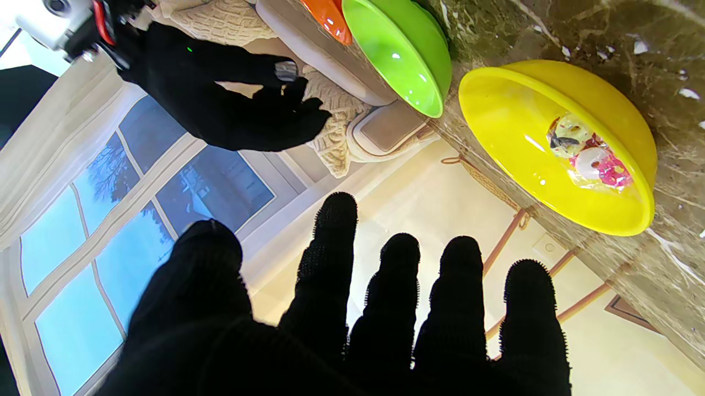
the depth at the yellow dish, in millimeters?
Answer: 248 millimetres
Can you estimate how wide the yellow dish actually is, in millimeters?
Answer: 121 millimetres
